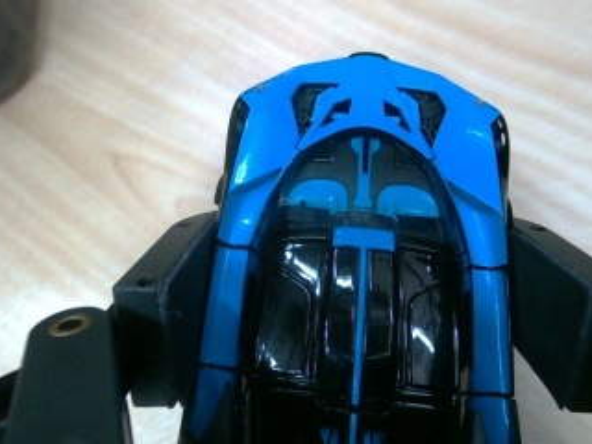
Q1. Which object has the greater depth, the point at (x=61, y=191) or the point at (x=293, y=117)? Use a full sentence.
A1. Between the point at (x=293, y=117) and the point at (x=61, y=191), the one that lies farther from the camera is the point at (x=61, y=191).

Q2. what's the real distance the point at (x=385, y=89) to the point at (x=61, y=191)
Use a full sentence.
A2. Between the point at (x=385, y=89) and the point at (x=61, y=191), the distance is 11.8 centimeters.

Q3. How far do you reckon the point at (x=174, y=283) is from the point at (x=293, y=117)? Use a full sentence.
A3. Between the point at (x=174, y=283) and the point at (x=293, y=117), the distance is 4.3 centimeters.

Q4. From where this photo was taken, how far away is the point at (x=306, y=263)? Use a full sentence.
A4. Looking through the camera, the point at (x=306, y=263) is about 7.7 centimeters away.

